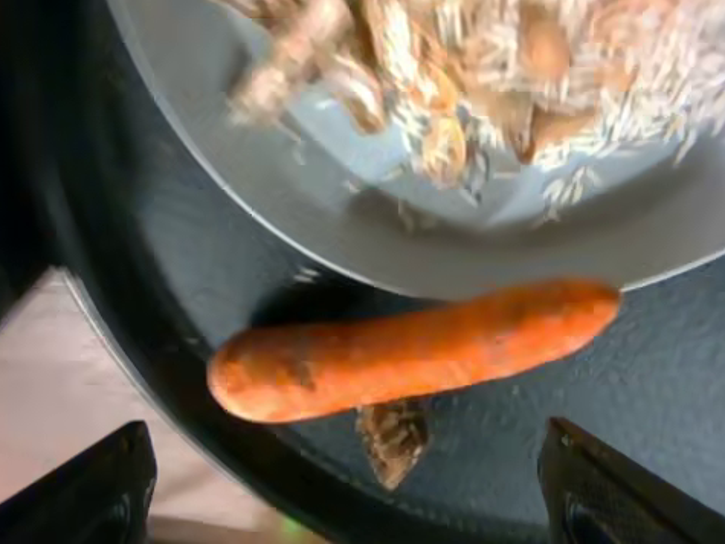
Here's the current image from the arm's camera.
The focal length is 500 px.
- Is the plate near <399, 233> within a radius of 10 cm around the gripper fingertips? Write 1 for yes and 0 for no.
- 1
